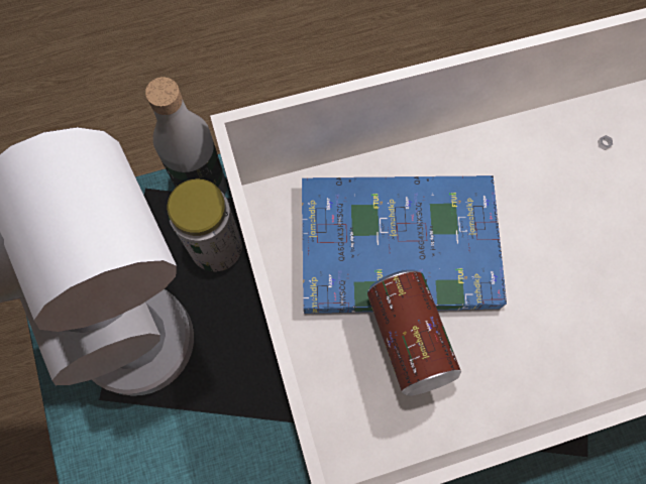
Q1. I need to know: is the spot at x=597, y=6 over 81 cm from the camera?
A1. yes

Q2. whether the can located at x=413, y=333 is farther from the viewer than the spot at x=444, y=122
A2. no

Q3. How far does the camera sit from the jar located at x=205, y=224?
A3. 66 cm, roughly.

